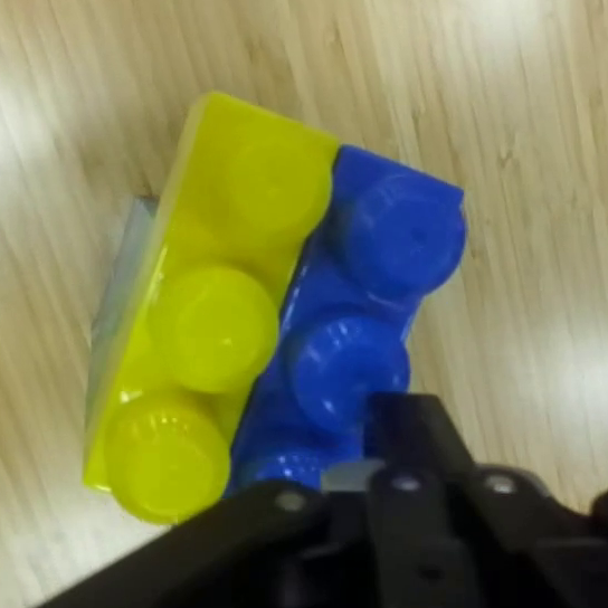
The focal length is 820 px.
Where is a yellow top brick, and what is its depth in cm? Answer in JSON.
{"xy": [245, 199], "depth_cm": 16.8}
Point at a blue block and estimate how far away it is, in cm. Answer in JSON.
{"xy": [383, 249], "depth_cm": 16.9}
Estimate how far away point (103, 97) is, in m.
0.33
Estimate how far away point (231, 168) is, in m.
0.17
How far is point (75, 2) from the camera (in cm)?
32.0
